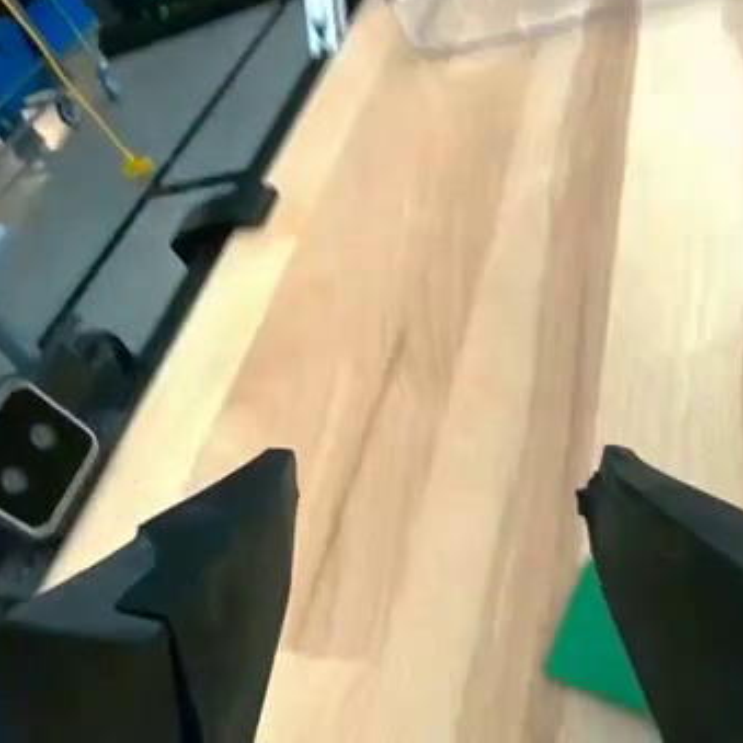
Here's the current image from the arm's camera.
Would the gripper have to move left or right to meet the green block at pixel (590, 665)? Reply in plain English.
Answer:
The side of the gripper that the green block at pixel (590, 665) is on is the right.
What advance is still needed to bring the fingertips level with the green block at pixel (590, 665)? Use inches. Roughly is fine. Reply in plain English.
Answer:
To be level with the green block at pixel (590, 665), the gripper must still advance 1 inch.
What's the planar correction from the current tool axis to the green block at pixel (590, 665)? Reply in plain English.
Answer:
The alignment correction needed for the green block at pixel (590, 665) in the tool frame is 3.5 cm right and 6.4 cm down.
